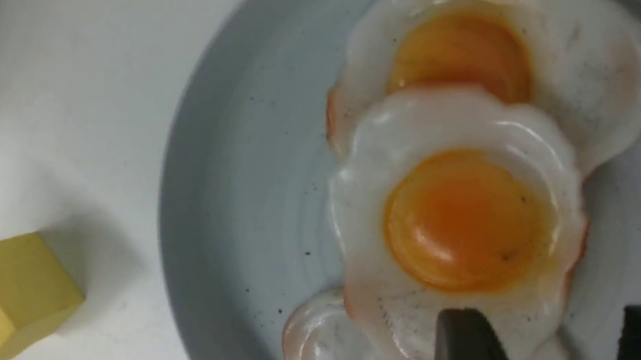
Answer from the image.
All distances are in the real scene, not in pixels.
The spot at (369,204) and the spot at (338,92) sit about 1.4 in from each other.
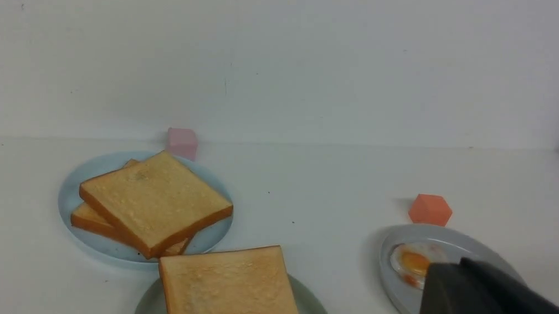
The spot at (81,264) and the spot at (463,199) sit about 21.7 in from each other.
